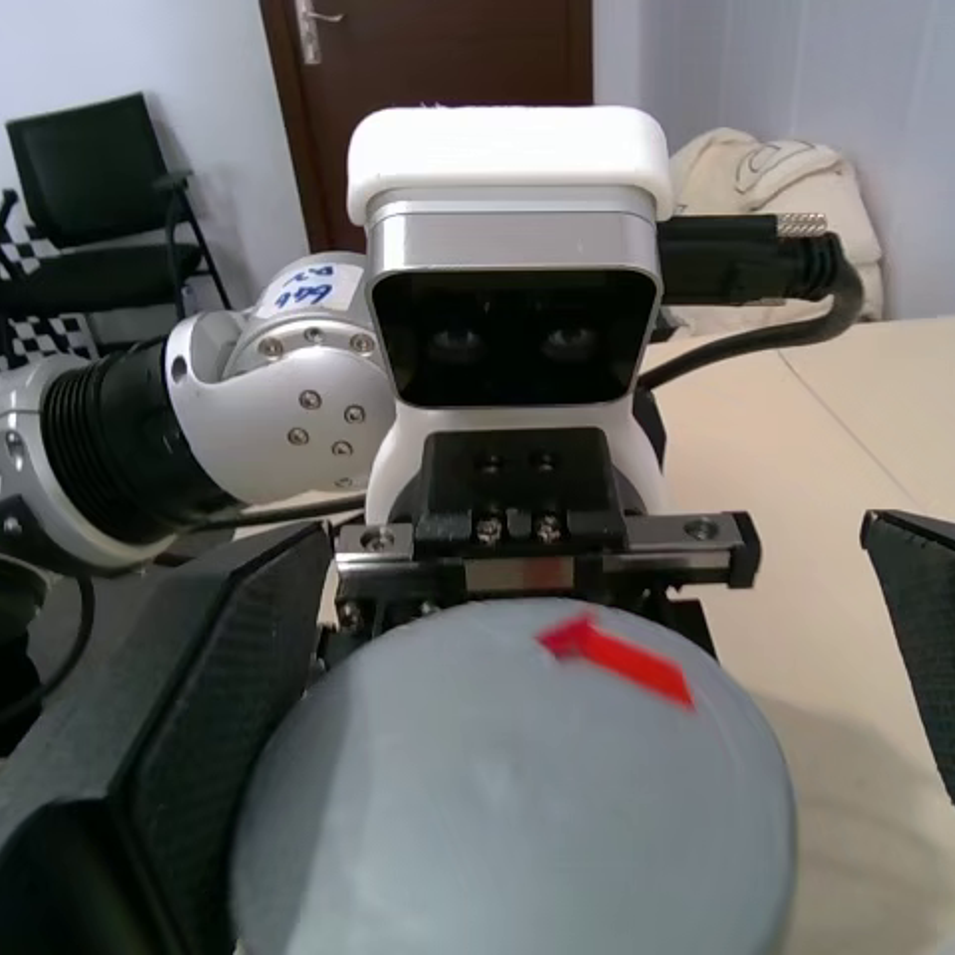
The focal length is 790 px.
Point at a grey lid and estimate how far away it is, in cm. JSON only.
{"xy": [472, 794], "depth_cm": 6.9}
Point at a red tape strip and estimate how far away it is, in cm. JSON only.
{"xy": [575, 641], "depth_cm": 8.2}
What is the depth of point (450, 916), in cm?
6.1
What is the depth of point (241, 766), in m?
0.070
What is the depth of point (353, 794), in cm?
7.1
